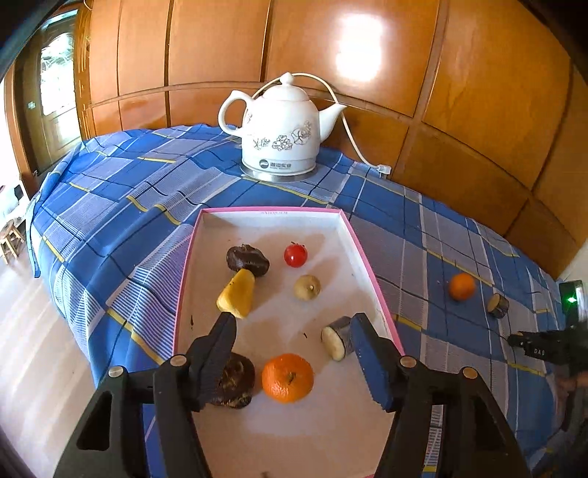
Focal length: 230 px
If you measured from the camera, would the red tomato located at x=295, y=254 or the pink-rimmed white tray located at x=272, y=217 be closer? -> The red tomato.
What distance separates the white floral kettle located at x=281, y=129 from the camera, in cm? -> 32.2 cm.
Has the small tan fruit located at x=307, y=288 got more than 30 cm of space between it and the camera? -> No.
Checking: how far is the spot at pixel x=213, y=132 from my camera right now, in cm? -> 55.2 cm.
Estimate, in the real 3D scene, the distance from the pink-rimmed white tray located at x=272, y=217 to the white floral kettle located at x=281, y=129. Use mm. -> 158 mm.
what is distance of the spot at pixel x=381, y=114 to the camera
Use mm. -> 405 mm.
